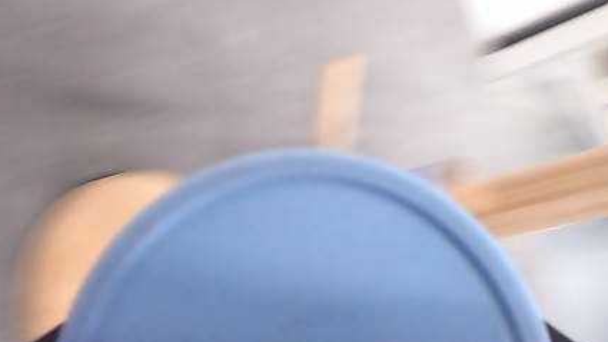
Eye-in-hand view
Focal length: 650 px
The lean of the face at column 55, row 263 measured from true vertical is 88 deg.
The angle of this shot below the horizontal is 37 deg.
